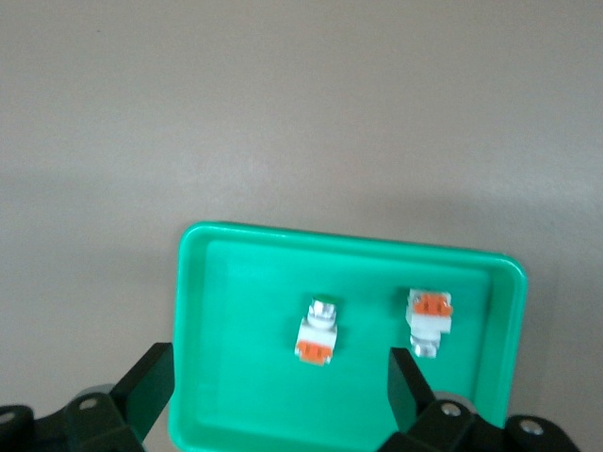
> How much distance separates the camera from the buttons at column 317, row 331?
35.4 cm
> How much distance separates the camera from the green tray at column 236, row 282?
38.8 cm
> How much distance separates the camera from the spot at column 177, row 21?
36.5 cm
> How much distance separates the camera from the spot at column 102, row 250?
39.8 cm
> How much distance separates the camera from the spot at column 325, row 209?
37.3 cm
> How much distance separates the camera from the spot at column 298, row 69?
36.0 cm
